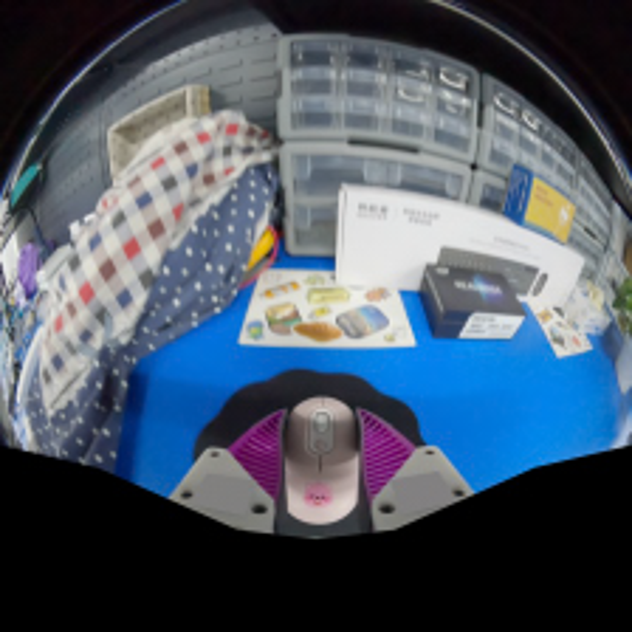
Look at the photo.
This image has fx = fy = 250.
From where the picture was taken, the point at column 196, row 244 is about 259 millimetres away.
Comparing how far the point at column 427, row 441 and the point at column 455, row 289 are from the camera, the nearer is the point at column 427, row 441.
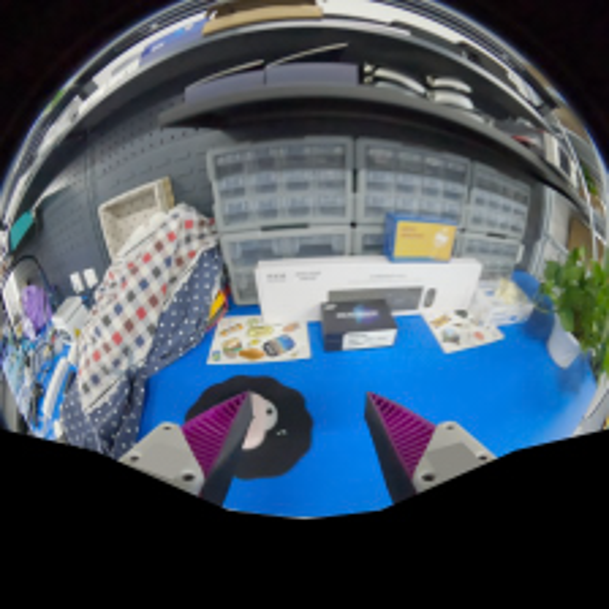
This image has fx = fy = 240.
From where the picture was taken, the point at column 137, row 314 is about 373 millimetres away.
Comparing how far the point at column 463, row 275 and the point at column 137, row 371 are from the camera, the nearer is the point at column 137, row 371.
